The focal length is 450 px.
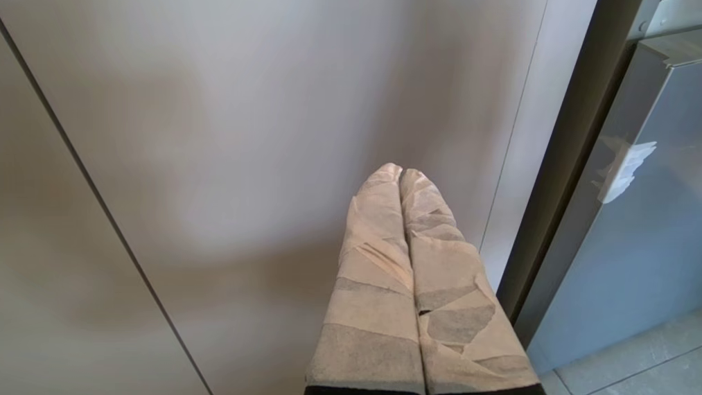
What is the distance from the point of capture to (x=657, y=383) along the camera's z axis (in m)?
0.987

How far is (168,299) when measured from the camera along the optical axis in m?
0.505

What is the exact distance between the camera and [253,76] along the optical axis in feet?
1.212

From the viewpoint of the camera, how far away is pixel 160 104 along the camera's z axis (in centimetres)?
35.5

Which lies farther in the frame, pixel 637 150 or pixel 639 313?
pixel 639 313

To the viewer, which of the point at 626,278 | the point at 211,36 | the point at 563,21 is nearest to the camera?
the point at 211,36

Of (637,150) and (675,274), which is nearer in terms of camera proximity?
(637,150)

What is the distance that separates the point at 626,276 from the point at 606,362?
0.370 metres

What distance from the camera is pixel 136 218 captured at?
417mm

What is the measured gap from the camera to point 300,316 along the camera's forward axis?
0.635m

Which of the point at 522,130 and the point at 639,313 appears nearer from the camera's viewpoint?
the point at 522,130

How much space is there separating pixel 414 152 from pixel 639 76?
0.848ft

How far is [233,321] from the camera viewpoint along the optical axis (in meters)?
0.583

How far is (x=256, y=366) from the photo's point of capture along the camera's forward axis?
0.685m

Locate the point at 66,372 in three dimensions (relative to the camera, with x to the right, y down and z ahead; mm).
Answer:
(-336, 206, 527)

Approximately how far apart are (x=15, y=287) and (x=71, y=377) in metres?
0.181

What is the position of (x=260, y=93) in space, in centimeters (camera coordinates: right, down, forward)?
(-7.6, -8.7, 38.2)

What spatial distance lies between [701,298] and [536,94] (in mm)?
900

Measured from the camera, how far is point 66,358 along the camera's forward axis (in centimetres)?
51.0

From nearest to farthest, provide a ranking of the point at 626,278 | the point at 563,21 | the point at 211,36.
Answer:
the point at 211,36, the point at 563,21, the point at 626,278

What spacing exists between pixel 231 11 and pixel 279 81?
2.70 inches

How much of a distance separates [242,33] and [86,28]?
10.3cm

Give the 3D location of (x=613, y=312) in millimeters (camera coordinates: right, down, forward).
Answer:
(529, 233, 890)
